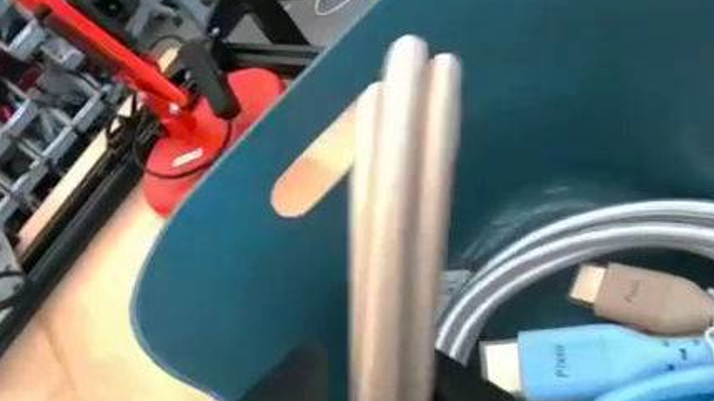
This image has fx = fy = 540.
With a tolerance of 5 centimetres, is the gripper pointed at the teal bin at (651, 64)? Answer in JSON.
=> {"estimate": false}
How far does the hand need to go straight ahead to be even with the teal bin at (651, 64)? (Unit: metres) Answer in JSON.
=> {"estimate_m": 0.086}
